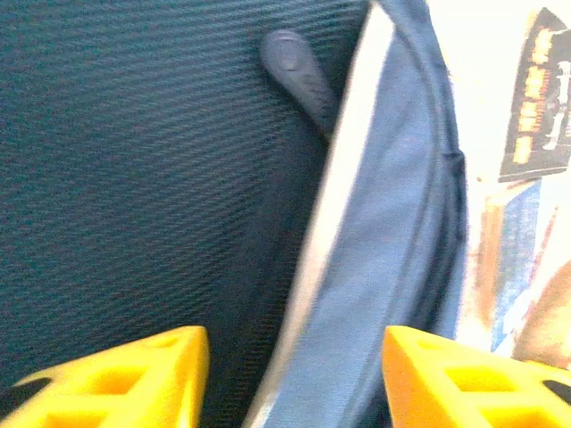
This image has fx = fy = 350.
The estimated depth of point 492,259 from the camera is 35.0 cm.
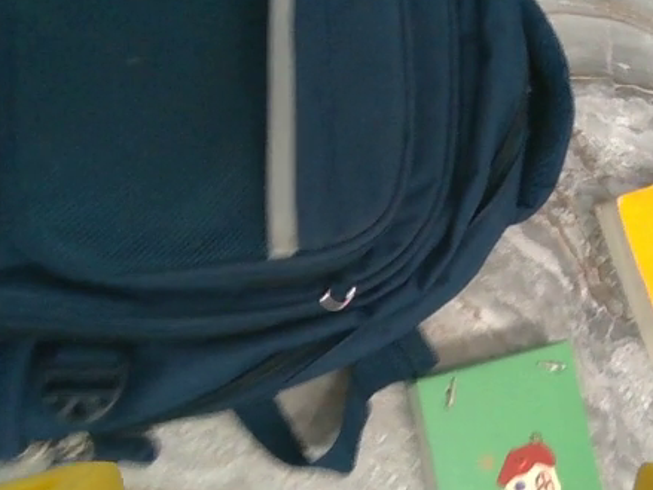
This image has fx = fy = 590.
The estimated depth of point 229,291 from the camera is 22.8 cm.
